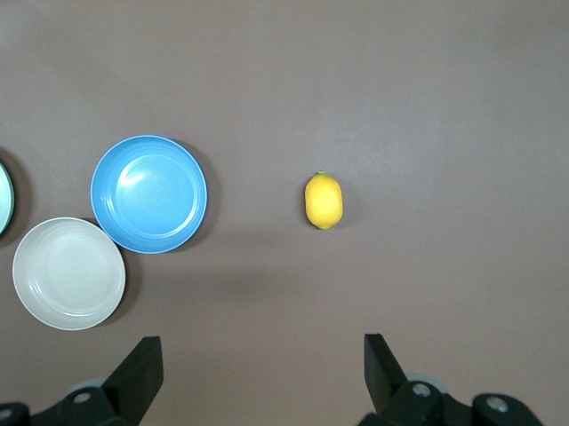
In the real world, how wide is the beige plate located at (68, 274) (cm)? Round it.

20 centimetres

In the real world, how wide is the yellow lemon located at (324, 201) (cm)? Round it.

6 centimetres

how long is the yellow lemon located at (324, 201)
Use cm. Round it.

9 centimetres

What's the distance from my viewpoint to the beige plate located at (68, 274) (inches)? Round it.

23 inches

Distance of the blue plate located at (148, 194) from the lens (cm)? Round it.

58 centimetres

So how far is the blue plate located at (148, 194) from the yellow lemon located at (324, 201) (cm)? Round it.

30 centimetres

